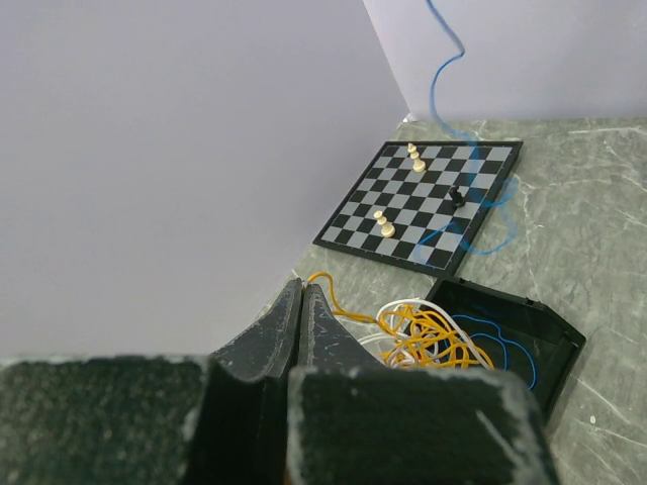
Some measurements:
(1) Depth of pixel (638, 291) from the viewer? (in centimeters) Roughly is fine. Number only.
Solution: 49
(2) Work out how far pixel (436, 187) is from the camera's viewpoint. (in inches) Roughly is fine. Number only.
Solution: 30
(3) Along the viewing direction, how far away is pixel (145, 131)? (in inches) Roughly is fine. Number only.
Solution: 24
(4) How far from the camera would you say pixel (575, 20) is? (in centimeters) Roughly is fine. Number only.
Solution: 64
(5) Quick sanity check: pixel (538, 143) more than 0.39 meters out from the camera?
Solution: Yes.
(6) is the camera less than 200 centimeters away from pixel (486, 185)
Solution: Yes.
